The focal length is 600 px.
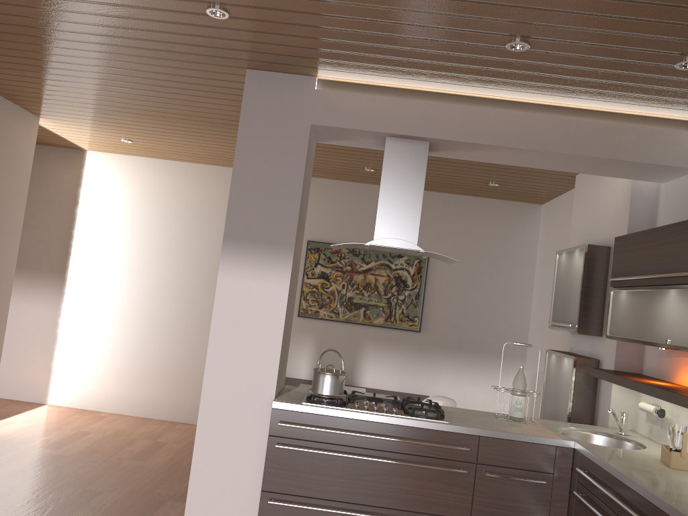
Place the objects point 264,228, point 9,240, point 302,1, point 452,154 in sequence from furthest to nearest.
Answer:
point 9,240 → point 452,154 → point 264,228 → point 302,1

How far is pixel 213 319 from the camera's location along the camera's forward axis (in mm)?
3264

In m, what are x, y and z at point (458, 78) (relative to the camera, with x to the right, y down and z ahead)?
(0.60, -0.94, 3.10)

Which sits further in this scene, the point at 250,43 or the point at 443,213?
the point at 443,213

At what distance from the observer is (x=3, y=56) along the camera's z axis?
367 cm

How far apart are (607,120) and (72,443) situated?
4.70 metres

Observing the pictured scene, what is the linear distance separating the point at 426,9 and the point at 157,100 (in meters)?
2.42

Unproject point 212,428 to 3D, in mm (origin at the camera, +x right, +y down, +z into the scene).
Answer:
(-711, 926, 3227)

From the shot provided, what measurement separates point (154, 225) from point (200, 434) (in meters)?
3.55

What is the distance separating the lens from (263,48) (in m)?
3.03

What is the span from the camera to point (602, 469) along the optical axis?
273 cm

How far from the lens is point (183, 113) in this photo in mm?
4451

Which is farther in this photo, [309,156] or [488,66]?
[309,156]

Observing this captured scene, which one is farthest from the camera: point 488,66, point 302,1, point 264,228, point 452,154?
point 452,154

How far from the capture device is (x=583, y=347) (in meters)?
4.21

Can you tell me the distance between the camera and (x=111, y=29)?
3.03 metres

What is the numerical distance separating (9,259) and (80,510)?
2343mm

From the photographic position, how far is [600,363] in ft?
12.7

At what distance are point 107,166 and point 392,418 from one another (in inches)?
182

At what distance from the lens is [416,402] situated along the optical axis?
3619mm

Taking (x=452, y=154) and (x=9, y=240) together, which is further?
(x=9, y=240)

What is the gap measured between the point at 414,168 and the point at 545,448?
165 cm

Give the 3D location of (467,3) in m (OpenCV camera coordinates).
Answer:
(0.48, -1.00, 2.34)
